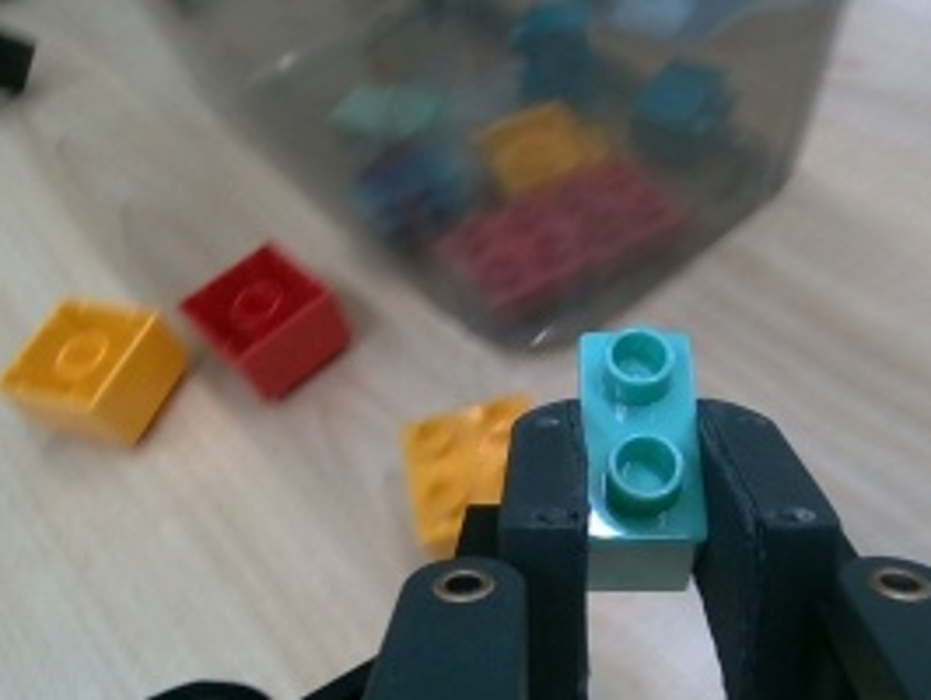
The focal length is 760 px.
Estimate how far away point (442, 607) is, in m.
0.068
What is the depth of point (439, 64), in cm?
12.6
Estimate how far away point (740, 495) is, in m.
0.081
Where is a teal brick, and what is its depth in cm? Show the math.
Location: (635, 383)
Opposite edges: (636, 330), (649, 588)
Span in pixels = sqrt((649 - 636)^2 + (588 - 330)^2) = 258 px
Physical span: about 3.8 cm
Distance from the camera = focal length * physical span / span in pixels = 760 * 3.8 / 258 = 11.2 cm
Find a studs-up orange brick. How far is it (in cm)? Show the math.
Location: (96, 372)
Opposite edges: (56, 426), (142, 312)
Span in pixels = sqrt((142 - 56)^2 + (426 - 312)^2) = 143 px
Physical span: about 3.7 cm
Distance from the camera = focal length * physical span / span in pixels = 760 * 3.7 / 143 = 19.7 cm
